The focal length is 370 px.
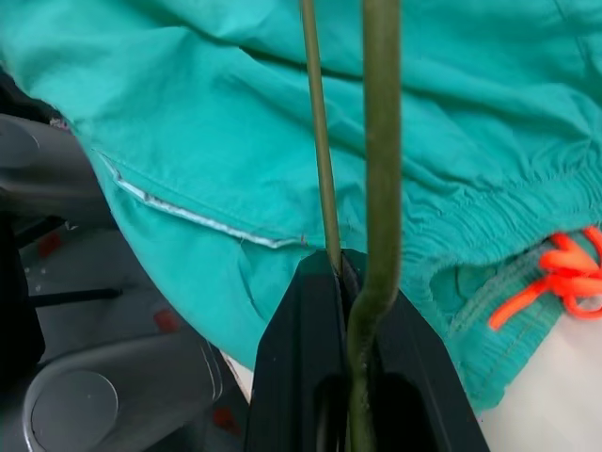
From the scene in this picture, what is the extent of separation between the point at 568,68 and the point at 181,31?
0.167m

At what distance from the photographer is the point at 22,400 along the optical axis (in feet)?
0.810

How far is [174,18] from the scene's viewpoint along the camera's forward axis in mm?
168

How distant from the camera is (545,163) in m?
0.150

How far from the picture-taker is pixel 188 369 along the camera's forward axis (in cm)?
34.1

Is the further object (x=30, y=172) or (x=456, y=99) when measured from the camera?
(x=30, y=172)

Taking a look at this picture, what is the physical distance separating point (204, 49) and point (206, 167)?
59 mm

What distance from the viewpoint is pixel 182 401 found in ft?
1.089

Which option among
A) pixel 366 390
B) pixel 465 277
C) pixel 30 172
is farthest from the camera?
pixel 30 172

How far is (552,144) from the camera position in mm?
151

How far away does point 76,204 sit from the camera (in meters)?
0.388

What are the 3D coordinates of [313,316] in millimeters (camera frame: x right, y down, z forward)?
(3, 16, 67)

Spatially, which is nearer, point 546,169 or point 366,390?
point 366,390

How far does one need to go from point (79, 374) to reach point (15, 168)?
19.1 centimetres

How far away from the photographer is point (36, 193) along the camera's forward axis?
347mm

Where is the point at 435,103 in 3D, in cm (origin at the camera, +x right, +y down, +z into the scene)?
(5.8, -5.2, 15.6)

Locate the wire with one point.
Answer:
(380, 142)

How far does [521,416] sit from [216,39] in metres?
0.197
